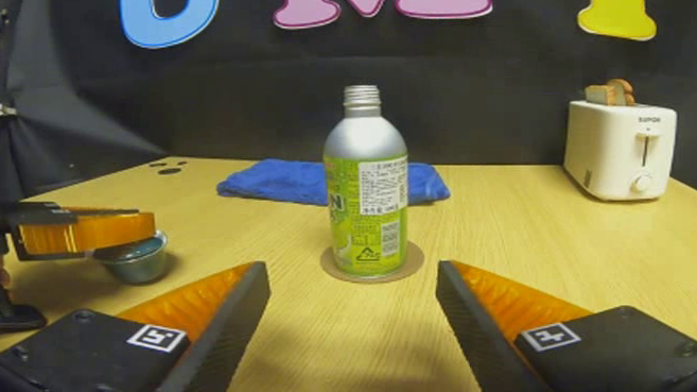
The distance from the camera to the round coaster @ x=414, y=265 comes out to 29.6 cm.
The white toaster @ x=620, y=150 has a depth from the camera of 33.2 cm.
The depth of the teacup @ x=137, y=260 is 24.6 cm.
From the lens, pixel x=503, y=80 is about 50.0 cm away.
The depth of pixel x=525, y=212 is 38.1 cm.
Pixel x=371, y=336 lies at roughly 21.3 cm from the camera.
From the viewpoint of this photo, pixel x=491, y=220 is 37.3 cm away.
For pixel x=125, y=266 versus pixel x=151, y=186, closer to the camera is pixel x=125, y=266.
